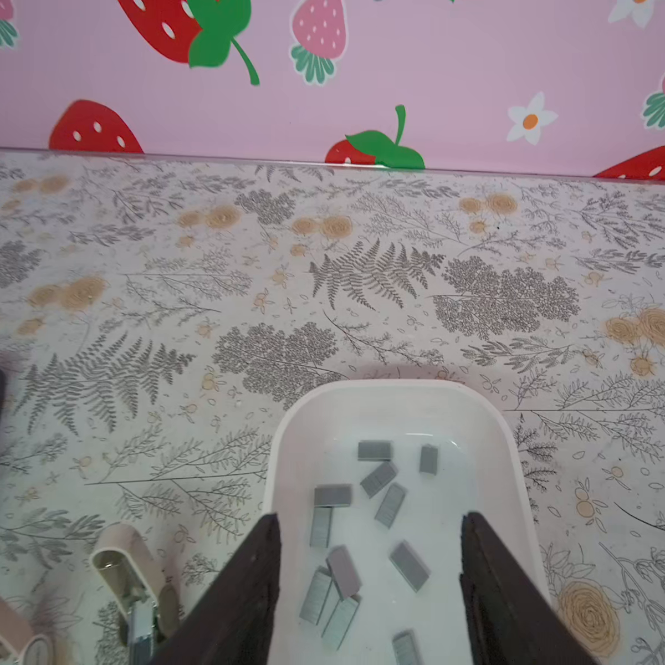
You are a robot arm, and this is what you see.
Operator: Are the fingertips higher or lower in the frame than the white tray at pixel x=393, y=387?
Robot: Lower
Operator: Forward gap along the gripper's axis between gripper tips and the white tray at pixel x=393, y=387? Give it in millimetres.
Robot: Around 162 mm
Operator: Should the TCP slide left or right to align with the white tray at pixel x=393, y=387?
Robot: Right
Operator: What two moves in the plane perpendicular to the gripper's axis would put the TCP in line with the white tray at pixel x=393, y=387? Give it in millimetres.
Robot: Right 19 mm and down 74 mm
